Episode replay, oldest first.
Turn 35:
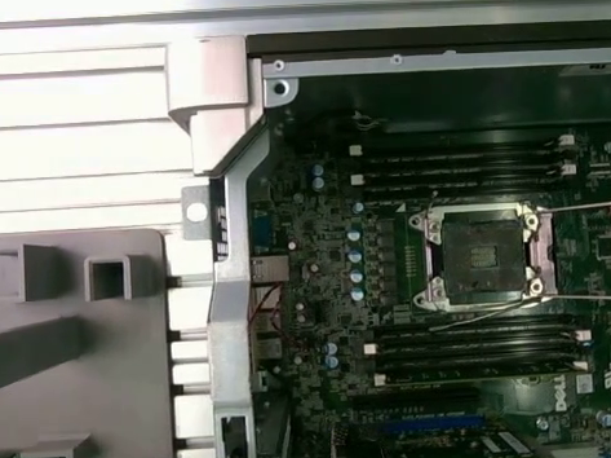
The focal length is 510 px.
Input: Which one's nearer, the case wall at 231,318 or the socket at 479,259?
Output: the case wall
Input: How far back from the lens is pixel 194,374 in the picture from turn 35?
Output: 14.9 inches
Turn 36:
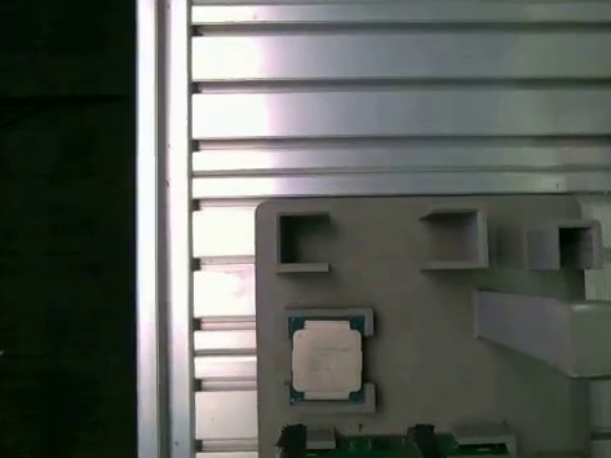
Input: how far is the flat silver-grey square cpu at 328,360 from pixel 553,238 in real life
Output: 6.0 inches
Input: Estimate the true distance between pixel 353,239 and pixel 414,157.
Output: 2.8 inches
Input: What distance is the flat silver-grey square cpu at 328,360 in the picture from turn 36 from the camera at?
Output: 12.4 inches
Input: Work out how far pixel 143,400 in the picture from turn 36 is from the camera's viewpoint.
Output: 13.3 inches
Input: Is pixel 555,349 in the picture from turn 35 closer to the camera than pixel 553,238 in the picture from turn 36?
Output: nope
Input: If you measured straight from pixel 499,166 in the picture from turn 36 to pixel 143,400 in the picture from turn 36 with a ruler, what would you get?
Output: 11.2 inches
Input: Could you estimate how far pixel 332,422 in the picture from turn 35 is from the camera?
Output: 14.0 inches
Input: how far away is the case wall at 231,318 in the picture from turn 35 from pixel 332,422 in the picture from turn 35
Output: 7.2 inches
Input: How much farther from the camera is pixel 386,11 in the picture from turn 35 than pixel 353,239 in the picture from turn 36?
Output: 2.1 inches
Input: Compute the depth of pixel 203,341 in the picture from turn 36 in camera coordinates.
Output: 13.4 inches
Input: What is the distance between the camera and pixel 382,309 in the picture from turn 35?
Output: 14.1 inches
